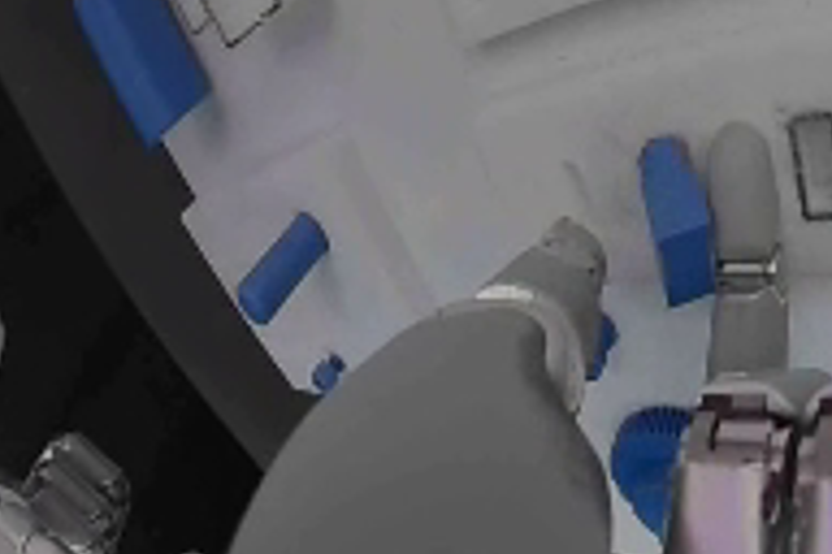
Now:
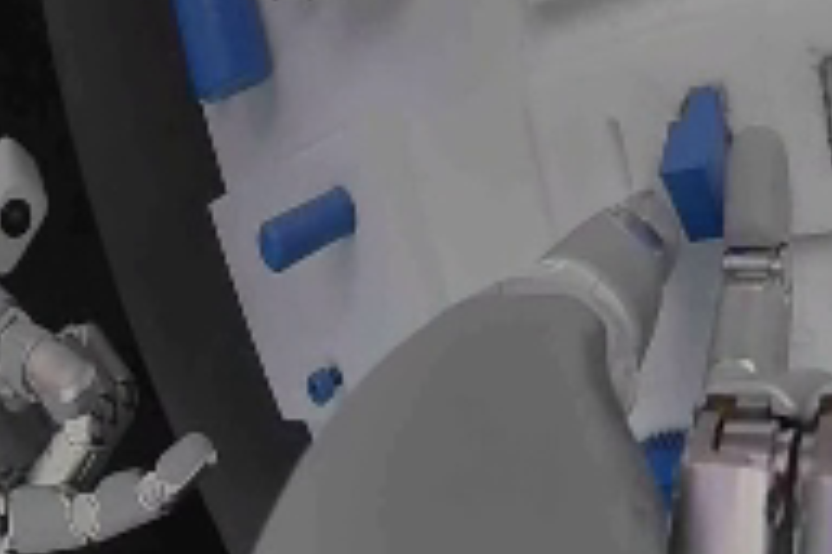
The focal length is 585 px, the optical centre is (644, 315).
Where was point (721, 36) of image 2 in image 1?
[679, 87]
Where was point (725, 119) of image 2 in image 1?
[690, 167]
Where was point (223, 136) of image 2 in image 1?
[179, 150]
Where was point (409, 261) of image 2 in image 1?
[388, 277]
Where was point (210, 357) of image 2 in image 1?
[211, 328]
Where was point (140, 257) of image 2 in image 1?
[123, 245]
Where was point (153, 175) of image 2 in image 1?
[118, 175]
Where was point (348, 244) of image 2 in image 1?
[326, 262]
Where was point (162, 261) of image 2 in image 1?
[146, 249]
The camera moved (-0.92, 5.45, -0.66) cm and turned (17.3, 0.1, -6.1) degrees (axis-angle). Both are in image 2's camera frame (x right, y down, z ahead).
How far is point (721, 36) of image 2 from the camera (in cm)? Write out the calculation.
Same point in image 1: (679, 87)
Lens distortion: too large to triangulate
Depth ~ 13.7 cm
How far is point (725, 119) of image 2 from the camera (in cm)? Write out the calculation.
Same point in image 1: (690, 167)
Lens distortion: too large to triangulate
Depth ~ 14.2 cm
